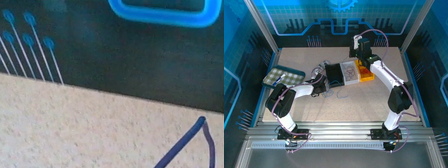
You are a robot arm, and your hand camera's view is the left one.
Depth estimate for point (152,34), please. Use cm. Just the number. 40.0
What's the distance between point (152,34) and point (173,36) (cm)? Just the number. 2.7
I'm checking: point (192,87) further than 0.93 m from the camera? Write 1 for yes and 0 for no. 0
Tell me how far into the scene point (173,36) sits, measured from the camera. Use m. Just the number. 0.389
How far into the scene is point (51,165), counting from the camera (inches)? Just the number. 16.9
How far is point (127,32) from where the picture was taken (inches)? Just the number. 16.3
